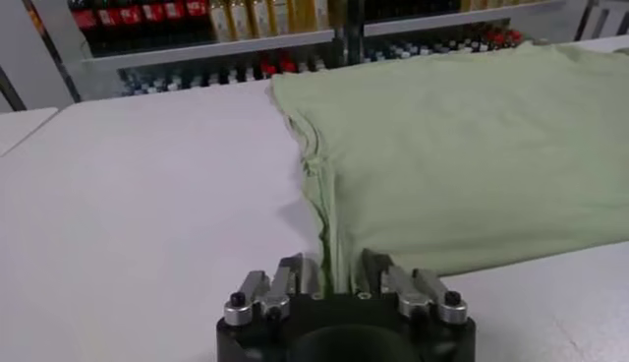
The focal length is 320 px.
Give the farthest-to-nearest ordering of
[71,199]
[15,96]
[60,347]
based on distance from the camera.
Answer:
[15,96], [71,199], [60,347]

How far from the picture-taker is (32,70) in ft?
5.176

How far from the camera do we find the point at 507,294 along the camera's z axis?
0.683ft

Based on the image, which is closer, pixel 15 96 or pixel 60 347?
pixel 60 347

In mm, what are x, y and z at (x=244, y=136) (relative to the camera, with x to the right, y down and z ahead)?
(-88, -58, 389)

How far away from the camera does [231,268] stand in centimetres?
23.5

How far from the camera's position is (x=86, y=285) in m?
0.229

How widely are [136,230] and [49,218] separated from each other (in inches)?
3.56

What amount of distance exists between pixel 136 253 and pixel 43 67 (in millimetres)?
1904

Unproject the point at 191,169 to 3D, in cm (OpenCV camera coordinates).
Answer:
(-13.2, -1.5, 33.5)

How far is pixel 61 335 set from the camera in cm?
20.2

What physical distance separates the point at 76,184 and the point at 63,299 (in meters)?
0.148

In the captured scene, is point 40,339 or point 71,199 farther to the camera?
point 71,199

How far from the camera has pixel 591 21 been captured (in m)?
1.210

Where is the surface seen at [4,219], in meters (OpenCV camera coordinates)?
(-0.282, 0.032, 0.288)

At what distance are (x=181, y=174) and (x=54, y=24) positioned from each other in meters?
1.055

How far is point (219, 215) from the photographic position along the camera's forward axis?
0.278 metres

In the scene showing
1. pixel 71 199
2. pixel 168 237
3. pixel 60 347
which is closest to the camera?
pixel 60 347

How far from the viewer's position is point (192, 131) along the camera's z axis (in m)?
0.405

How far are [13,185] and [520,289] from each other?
0.467m

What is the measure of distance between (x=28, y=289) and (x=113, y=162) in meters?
0.160

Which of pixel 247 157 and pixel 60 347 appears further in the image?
pixel 247 157

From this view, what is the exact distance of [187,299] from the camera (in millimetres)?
216
